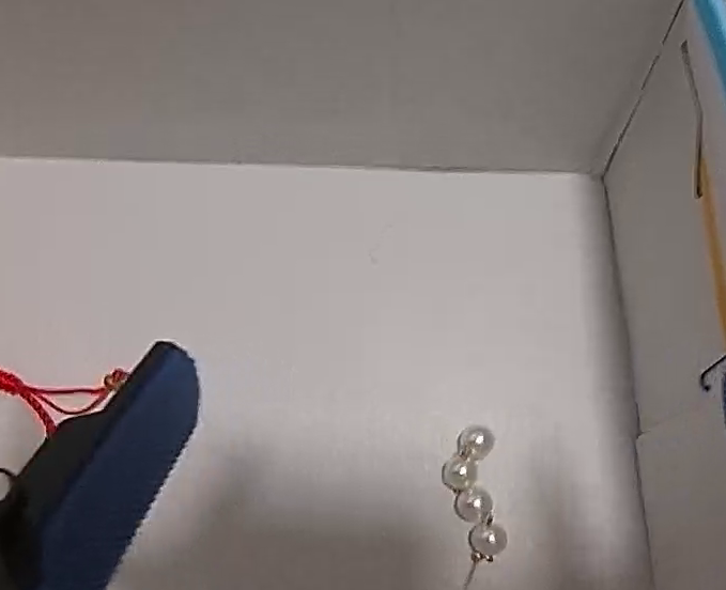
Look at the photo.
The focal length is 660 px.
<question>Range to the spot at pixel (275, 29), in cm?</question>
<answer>In camera coordinates, the spot at pixel (275, 29) has a depth of 20.2 cm.</answer>
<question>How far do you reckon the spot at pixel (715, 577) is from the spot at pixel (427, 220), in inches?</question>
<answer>The direct distance between the spot at pixel (715, 577) and the spot at pixel (427, 220) works out to 6.7 in.</answer>
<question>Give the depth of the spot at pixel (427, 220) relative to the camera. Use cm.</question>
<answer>Seen from the camera, the spot at pixel (427, 220) lies at a depth of 26.1 cm.</answer>
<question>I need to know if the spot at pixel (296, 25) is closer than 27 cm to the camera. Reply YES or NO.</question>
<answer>YES</answer>
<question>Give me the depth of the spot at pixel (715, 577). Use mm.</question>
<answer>The camera is separated from the spot at pixel (715, 577) by 154 mm.</answer>
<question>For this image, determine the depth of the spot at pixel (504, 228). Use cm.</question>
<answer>The distance from the camera to the spot at pixel (504, 228) is 25.8 cm.</answer>
